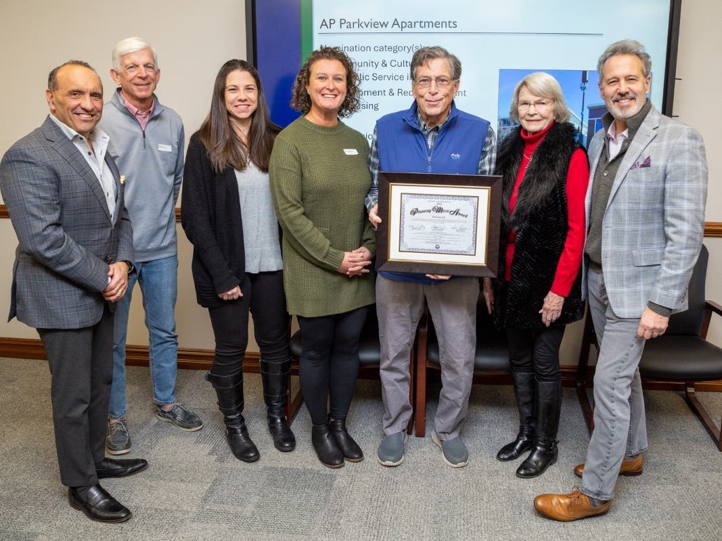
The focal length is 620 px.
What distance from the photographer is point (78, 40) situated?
3.32 meters

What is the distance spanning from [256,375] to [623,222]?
225 centimetres

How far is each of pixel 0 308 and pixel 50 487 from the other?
187 centimetres

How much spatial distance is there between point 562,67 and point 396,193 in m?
1.30

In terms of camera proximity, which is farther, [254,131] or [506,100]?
[506,100]

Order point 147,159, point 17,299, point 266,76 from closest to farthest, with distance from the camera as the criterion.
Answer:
point 17,299, point 147,159, point 266,76

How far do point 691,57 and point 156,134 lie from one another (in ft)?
8.18

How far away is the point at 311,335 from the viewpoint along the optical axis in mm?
2443

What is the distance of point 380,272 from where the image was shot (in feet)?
7.84

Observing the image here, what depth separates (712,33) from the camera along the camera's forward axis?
2.94 meters

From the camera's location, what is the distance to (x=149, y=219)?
102 inches

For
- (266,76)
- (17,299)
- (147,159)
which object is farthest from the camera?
(266,76)

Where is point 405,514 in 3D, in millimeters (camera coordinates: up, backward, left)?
(-872, -2225, -159)

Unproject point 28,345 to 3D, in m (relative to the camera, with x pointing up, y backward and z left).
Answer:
(-0.46, -3.80, 2.03)

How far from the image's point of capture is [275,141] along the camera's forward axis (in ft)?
7.57

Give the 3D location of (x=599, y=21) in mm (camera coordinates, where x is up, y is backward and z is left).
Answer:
(1151, -2889, -1106)

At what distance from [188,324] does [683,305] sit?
2601mm

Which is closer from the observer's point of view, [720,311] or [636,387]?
[636,387]

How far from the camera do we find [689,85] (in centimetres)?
300

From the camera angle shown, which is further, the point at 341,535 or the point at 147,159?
the point at 147,159

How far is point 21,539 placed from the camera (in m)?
2.09

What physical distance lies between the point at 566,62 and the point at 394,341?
1.58 meters

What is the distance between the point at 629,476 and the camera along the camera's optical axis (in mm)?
2461
